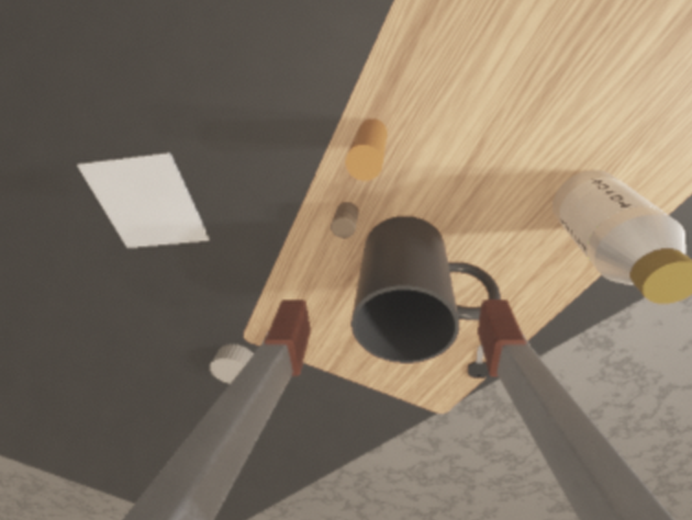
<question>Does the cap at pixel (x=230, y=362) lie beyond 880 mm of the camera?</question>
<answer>No</answer>
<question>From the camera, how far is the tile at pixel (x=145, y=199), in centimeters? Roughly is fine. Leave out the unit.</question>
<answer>32</answer>
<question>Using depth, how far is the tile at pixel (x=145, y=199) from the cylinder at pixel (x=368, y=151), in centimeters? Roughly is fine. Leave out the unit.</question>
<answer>22</answer>
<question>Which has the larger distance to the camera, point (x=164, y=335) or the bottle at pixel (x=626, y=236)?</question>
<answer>point (x=164, y=335)</answer>
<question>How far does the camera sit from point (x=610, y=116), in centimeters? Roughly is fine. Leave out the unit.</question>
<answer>22</answer>
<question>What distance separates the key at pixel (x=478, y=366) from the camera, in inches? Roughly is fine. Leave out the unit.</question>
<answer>15</answer>
